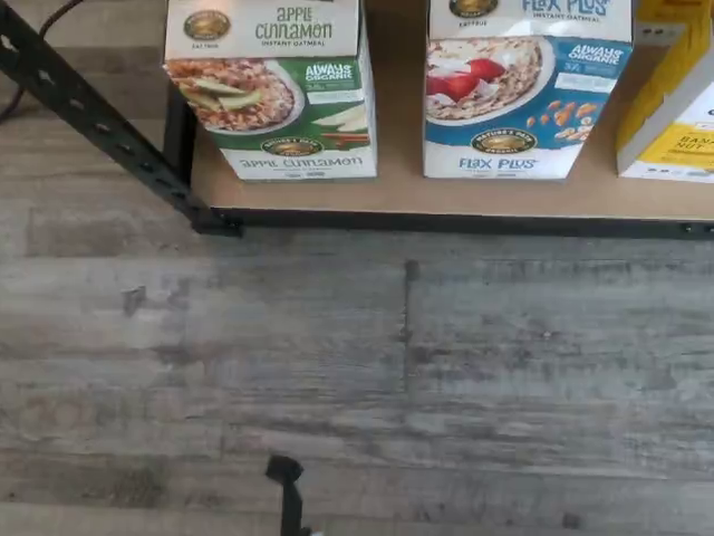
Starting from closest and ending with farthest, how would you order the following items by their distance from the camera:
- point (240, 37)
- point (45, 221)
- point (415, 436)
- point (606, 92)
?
point (240, 37), point (606, 92), point (415, 436), point (45, 221)

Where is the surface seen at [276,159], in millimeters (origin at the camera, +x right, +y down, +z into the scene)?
(-75, -100, 556)

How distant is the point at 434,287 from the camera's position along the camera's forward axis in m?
0.668

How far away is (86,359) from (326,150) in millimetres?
346

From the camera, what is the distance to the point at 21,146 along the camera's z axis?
73.5 centimetres

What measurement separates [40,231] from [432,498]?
1.598ft

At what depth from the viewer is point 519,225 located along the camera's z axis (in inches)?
24.81

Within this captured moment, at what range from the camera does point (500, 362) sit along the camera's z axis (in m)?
0.649

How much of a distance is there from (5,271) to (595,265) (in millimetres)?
605

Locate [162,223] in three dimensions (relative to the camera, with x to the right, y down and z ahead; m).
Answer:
(-0.214, -0.059, 0.705)

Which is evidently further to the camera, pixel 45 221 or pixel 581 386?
pixel 45 221

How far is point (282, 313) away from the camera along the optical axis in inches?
26.66

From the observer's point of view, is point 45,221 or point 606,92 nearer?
point 606,92

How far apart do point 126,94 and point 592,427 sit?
59.0cm

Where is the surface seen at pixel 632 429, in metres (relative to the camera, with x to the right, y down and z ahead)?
(0.246, 0.138, 0.628)

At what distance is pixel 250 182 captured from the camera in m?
0.616

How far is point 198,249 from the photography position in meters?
0.697

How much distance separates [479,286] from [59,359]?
1.414ft

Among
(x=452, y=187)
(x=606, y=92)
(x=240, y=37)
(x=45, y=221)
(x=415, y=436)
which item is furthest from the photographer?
(x=45, y=221)

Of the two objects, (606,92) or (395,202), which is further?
(395,202)

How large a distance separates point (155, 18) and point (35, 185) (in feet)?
0.741

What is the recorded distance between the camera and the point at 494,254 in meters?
0.669

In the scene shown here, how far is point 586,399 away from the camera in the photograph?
0.636 metres
